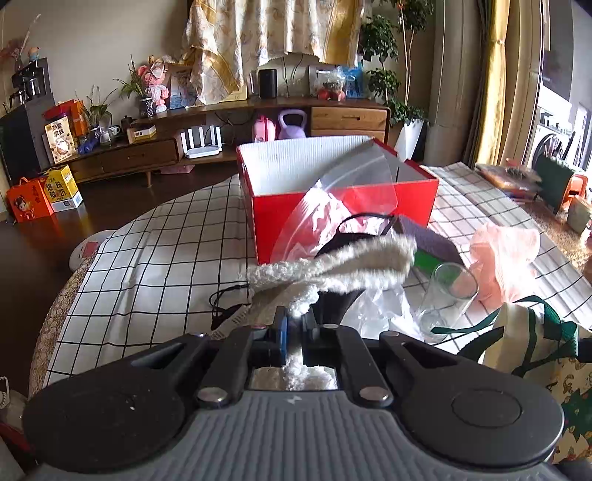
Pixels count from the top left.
pixel <405, 135> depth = 165 cm
pixel <247, 50> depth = 142 cm
pixel <163, 43> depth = 136 cm
